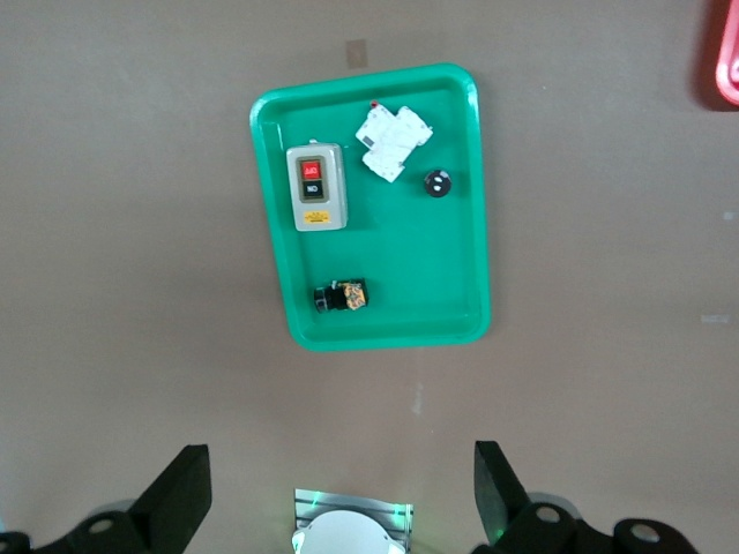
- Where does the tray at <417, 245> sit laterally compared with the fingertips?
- 6.6 cm to the right
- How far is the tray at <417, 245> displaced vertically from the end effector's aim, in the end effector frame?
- 7.3 cm up
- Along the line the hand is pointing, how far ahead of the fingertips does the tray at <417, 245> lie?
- 41.6 cm
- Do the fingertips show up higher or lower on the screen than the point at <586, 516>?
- higher
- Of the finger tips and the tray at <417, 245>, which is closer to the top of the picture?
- the tray at <417, 245>
